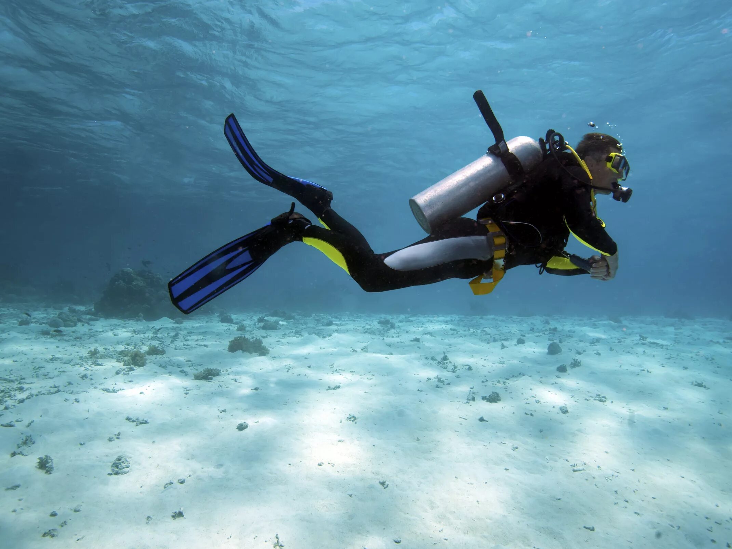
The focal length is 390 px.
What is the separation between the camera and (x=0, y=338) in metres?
11.3

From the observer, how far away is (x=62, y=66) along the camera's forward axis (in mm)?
17641

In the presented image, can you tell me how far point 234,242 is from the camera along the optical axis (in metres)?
3.56

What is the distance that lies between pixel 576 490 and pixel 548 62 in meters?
18.7

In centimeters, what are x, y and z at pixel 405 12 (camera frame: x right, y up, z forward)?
(154, 992, 1438)

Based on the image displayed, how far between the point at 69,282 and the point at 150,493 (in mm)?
30928

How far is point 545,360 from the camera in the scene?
36.4ft

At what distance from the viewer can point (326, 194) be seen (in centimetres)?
390

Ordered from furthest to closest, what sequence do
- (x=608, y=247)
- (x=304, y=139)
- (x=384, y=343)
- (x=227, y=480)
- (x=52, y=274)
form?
(x=52, y=274) > (x=304, y=139) > (x=384, y=343) > (x=227, y=480) > (x=608, y=247)

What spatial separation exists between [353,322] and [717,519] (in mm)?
14740

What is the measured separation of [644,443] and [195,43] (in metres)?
19.0

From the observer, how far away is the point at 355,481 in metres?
4.91

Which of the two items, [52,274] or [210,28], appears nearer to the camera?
[210,28]

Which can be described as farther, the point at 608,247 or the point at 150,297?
the point at 150,297

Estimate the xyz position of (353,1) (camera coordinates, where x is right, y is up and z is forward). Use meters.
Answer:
(-0.40, 9.86, 13.85)

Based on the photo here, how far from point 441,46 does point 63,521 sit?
60.4 ft

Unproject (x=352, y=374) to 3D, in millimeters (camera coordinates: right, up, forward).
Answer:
(-271, -2226, 8860)

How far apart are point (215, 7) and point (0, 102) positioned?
1523 centimetres

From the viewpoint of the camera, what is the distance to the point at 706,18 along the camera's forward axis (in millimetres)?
14925

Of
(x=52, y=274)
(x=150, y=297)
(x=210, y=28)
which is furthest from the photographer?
(x=52, y=274)

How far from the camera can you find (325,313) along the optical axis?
24212 millimetres

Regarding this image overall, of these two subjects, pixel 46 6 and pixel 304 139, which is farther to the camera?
pixel 304 139

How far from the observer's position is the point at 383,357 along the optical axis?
10.5 meters
